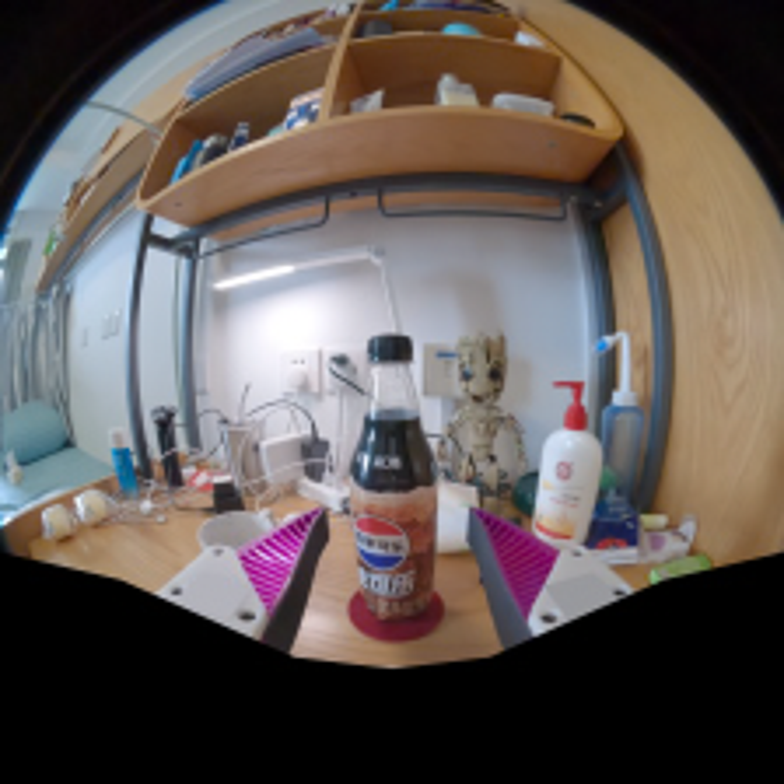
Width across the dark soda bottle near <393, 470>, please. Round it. about 5 centimeters
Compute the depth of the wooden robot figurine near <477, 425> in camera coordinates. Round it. about 40 centimeters
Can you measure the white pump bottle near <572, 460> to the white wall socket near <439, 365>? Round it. about 26 centimeters
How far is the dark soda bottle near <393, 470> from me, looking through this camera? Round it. about 18 centimeters
